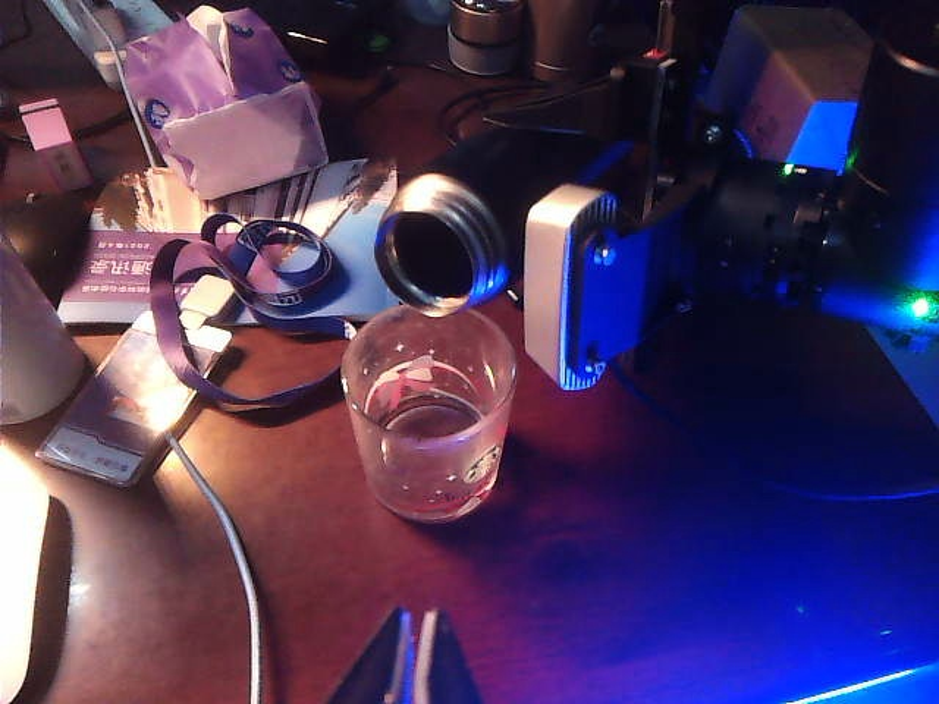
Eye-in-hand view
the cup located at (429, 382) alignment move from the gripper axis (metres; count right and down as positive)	-0.022, 0.108
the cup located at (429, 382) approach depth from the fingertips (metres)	0.242
